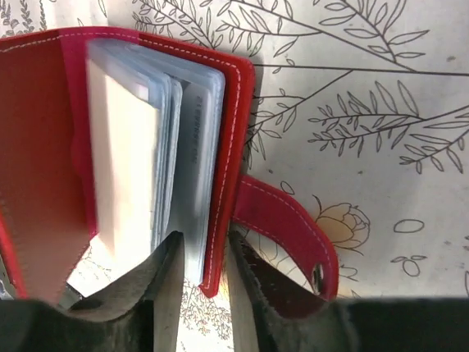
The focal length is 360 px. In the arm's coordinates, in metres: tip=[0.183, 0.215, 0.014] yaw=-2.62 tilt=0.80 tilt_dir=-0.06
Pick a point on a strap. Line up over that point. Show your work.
Strap: pixel (283, 227)
Spot straight below the gripper: (204, 237)
Error right in the picture ≈ 0.033 m
Error up in the picture ≈ 0.015 m
Picture right, in the arm's axes = (cos(yaw), sin(yaw)) = (cos(-2.62), sin(-2.62)) = (-0.867, -0.498)
Picture up, in the arm's axes = (-sin(yaw), cos(yaw)) = (0.498, -0.867)
Move = error right × picture right + error up × picture up = 0.033 × (-0.867, -0.498) + 0.015 × (0.498, -0.867) = (-0.021, -0.029) m
New position = tip + move = (0.183, 0.215) + (-0.021, -0.029) = (0.162, 0.186) m
Length of the move = √((-0.021)² + (-0.029)²) = 0.036 m
Already lined up (within 0.02 m)? 0.036 ≥ 0.02, so no
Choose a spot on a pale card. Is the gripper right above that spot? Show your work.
Pale card: pixel (119, 157)
Spot straight below the gripper: (204, 237)
Error right in the picture ≈ -0.033 m
Error up in the picture ≈ 0.031 m
Picture right, in the arm's axes = (cos(yaw), sin(yaw)) = (cos(-2.62), sin(-2.62)) = (-0.867, -0.498)
Picture up, in the arm's axes = (-sin(yaw), cos(yaw)) = (0.498, -0.867)
Move = error right × picture right + error up × picture up = -0.033 × (-0.867, -0.498) + 0.031 × (0.498, -0.867) = (0.044, -0.010) m
New position = tip + move = (0.183, 0.215) + (0.044, -0.010) = (0.227, 0.205) m
Length of the move = √(0.044² + (-0.010)²) = 0.045 m
Lined up (within 0.02 m)? 0.045 ≥ 0.02, so no
